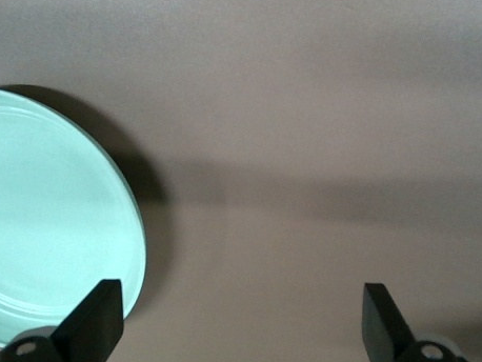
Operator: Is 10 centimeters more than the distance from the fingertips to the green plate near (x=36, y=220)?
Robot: no
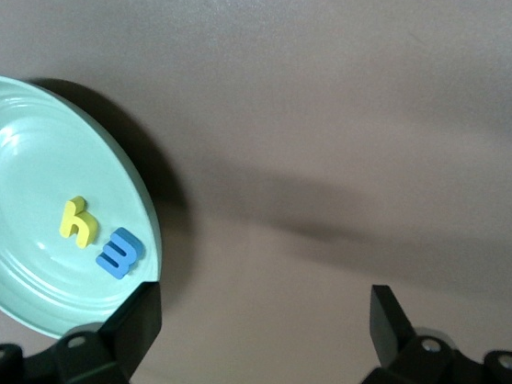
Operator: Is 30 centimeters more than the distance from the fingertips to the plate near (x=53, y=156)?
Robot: yes
